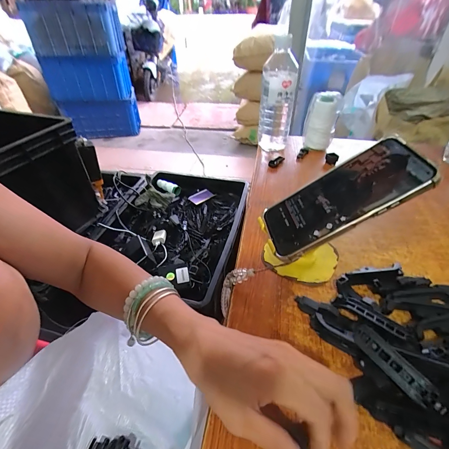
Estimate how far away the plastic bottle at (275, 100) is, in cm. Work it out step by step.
Edges: (282, 34), (273, 152)
Physical size across the line of sight ≈ 24.7 cm
Size in pixels = √((282 − 273)² + (152 − 34)²) = 118 px
Focal length ≈ 260 px
Depth = focal length × physical size ÷ size in pixels = 260 × 24.7 ÷ 118 = 54.4 cm
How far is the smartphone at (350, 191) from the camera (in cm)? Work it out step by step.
Edges: (269, 237), (424, 157)
Physical size across the line of sight ≈ 18.9 cm
Size in pixels = √((424 − 269)² + (237 − 157)²) = 174 px
Depth = focal length × physical size ÷ size in pixels = 260 × 18.9 ÷ 174 = 28.2 cm
